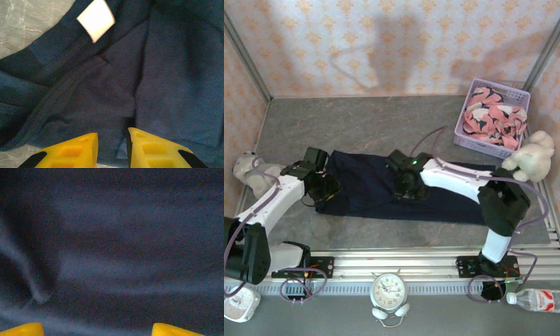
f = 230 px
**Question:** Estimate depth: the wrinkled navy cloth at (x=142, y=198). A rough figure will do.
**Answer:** Roughly 5 inches.

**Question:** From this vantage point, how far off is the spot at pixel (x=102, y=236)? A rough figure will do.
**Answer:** Roughly 5 inches.

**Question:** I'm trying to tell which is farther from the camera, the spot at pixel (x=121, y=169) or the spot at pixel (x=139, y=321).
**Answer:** The spot at pixel (x=139, y=321).

